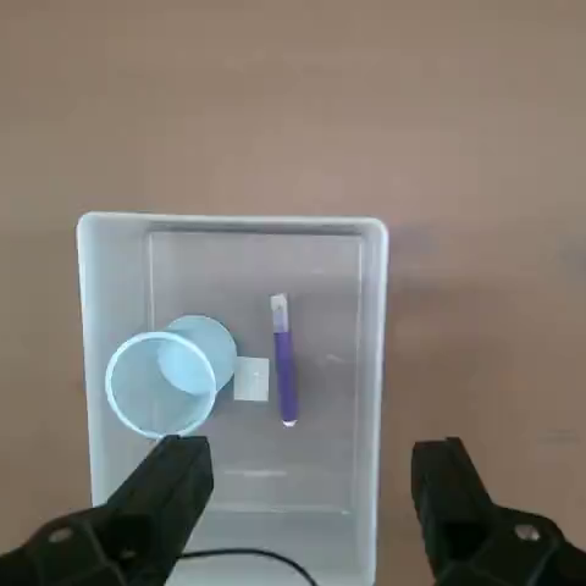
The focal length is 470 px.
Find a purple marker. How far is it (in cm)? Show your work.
Position in the image: (283, 341)
Endpoints: (279, 294), (290, 427)
Span in pixels = sqrt((290 - 279)^2 + (427 - 294)^2) = 133 px
Actual span: about 13.8 cm
Depth = focal length * actual span / span in pixels = 470 * 13.8 / 133 = 48.8 cm
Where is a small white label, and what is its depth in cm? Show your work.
Position in the image: (250, 377)
Endpoints: (250, 401), (252, 358)
Span in pixels = sqrt((252 - 250)^2 + (401 - 358)^2) = 43 px
Actual span: about 4.5 cm
Depth = focal length * actual span / span in pixels = 470 * 4.5 / 43 = 49.2 cm
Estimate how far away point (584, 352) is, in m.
0.484
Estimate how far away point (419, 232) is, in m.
0.466
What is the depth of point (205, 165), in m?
0.455
